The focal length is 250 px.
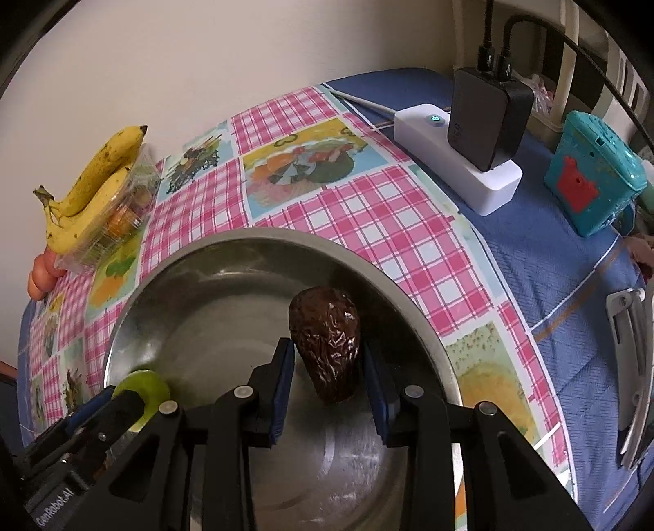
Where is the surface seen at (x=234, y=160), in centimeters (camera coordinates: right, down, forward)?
(-10.2, -13.4, 24.2)

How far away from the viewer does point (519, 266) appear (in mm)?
128

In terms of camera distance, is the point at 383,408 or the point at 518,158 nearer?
the point at 383,408

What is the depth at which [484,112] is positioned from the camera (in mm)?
101

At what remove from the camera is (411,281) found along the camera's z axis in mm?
140

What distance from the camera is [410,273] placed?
14.2cm

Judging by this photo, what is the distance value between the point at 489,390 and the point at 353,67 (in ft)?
1.41

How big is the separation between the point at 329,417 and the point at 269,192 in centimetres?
16.5

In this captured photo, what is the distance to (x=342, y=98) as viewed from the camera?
25.3 cm

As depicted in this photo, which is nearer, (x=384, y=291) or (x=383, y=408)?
(x=383, y=408)

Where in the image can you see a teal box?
(593, 176)

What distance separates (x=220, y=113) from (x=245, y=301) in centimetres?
30.9

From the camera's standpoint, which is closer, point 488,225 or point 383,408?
point 383,408

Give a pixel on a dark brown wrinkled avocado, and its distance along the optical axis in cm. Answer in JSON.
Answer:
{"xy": [327, 339], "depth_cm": 10.7}

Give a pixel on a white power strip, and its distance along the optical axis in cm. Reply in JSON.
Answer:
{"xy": [458, 155], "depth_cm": 14.6}

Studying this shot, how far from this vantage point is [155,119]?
0.810ft

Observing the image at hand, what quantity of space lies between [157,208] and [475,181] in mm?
324

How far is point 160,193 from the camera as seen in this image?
0.26 metres

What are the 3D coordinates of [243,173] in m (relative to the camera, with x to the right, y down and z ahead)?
(-0.081, -0.105, 0.220)

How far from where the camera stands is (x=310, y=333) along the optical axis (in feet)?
0.36
